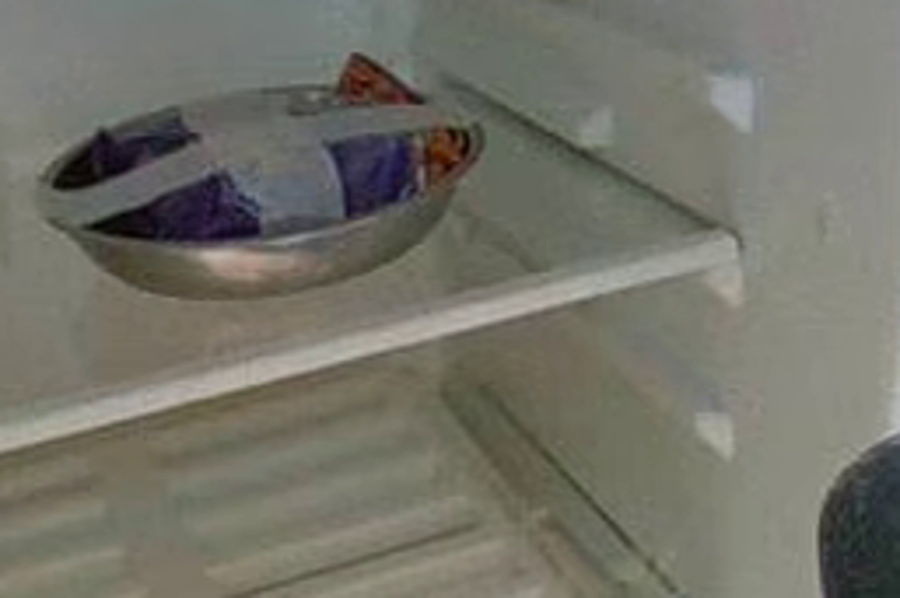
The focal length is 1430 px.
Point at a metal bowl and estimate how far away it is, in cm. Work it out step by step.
Location: (271, 267)
Edge pixels: (107, 269), (427, 232)
Size in pixels = sqrt((427 - 107)**2 + (269 - 232)**2) = 322 px
Physical size ~ 11.0 cm
Depth = focal length * physical size / size in pixels = 1430 * 11.0 / 322 = 48.9 cm
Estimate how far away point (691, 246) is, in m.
0.47
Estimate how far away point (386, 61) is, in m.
0.69
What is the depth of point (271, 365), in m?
0.45
